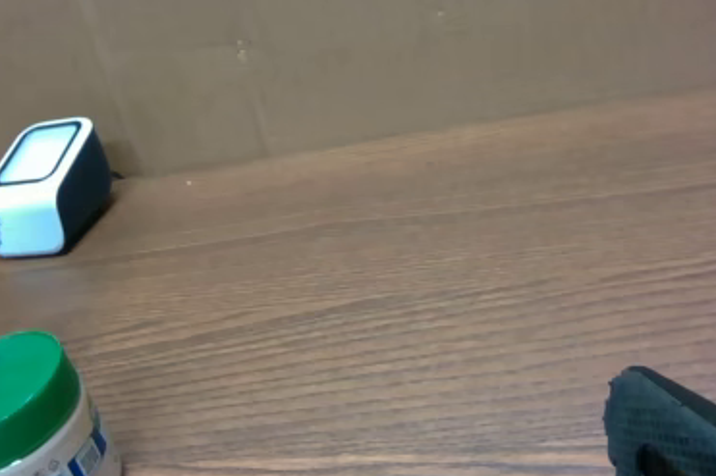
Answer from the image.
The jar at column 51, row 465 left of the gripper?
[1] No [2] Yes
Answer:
2
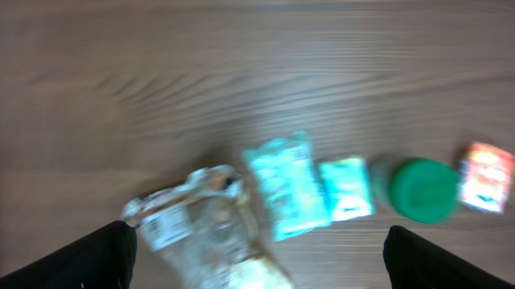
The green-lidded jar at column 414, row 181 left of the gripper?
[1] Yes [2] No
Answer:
2
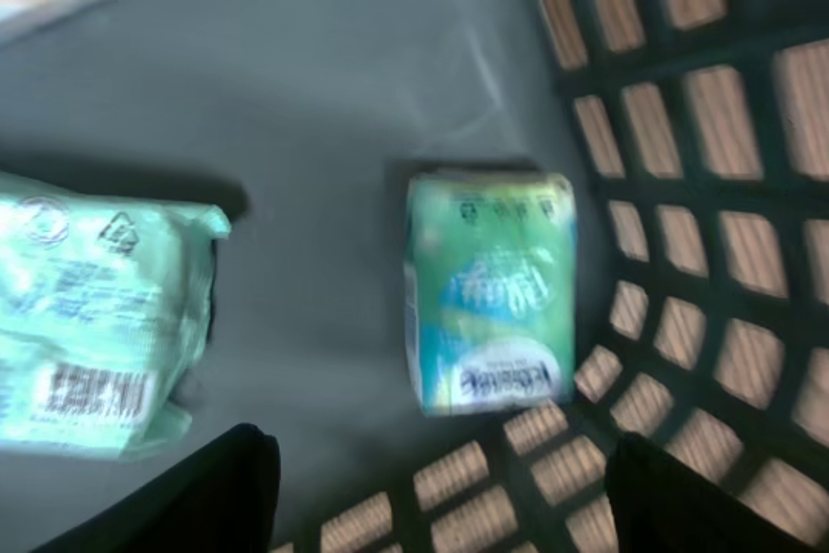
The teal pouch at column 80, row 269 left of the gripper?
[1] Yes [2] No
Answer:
1
